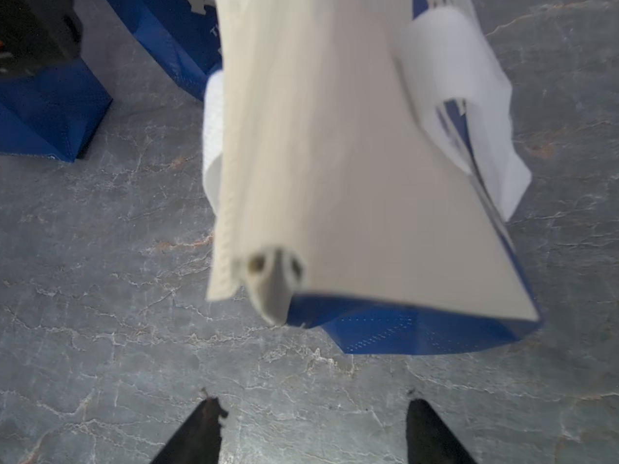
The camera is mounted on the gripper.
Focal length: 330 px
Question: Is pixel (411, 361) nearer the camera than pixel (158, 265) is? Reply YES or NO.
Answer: YES

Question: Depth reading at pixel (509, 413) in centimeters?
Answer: 22.5

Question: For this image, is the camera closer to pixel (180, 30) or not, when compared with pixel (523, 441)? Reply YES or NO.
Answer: NO

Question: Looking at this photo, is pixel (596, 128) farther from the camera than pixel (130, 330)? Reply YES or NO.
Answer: NO

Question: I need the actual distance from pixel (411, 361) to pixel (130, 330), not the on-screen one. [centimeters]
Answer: 28.3

